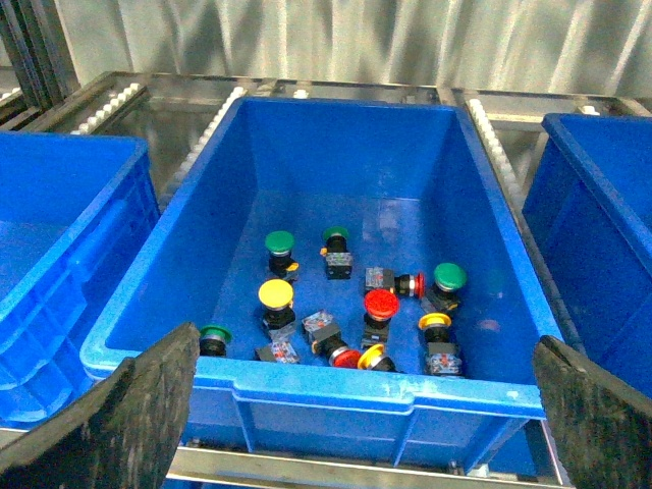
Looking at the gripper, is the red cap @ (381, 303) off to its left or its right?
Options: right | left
right
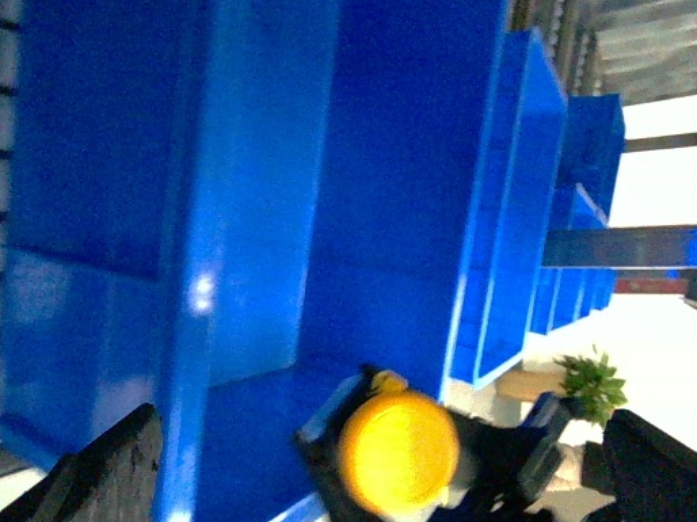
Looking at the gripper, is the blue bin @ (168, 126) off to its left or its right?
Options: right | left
left
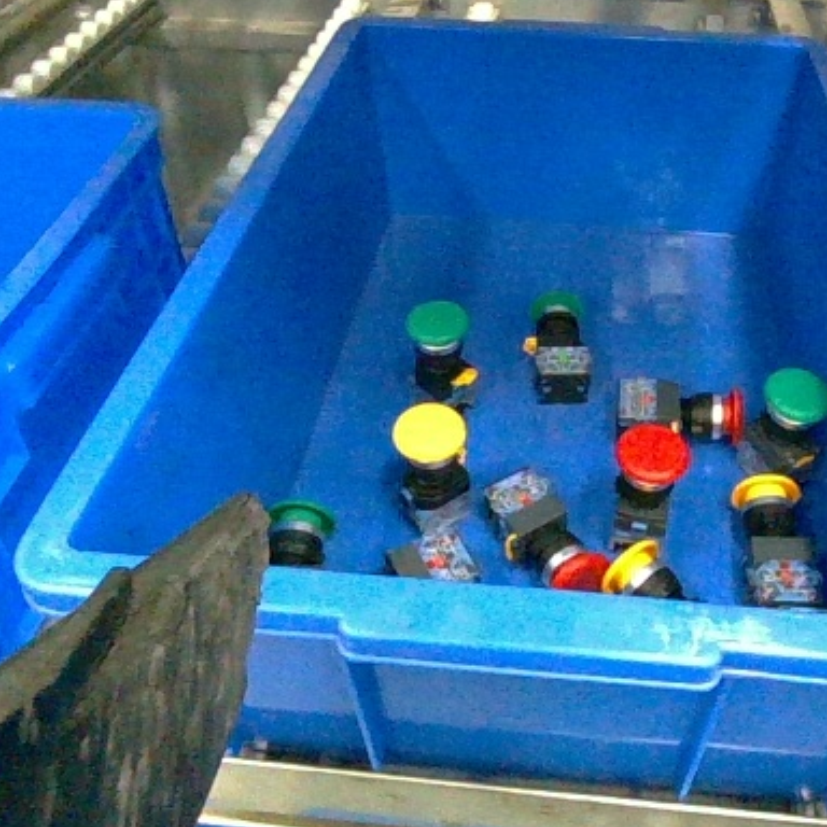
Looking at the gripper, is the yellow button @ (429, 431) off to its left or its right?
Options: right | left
left
